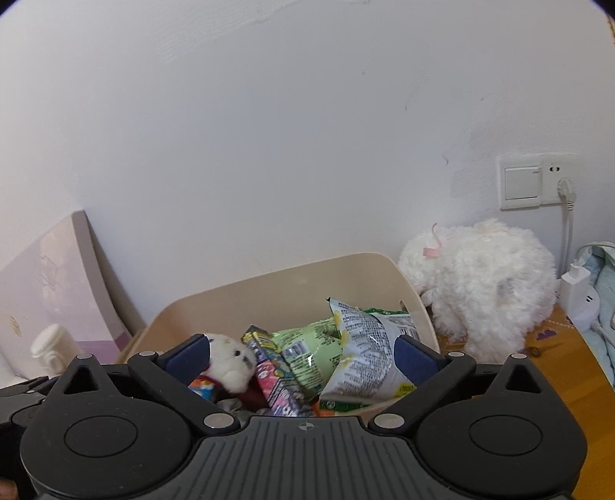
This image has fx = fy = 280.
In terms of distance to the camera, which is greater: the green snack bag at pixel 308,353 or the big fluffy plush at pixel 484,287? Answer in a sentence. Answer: The green snack bag, it's more distant.
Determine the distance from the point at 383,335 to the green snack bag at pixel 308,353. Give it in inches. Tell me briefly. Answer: approx 3 in
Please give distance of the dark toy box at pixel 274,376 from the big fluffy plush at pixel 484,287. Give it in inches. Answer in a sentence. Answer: That's roughly 8 in.
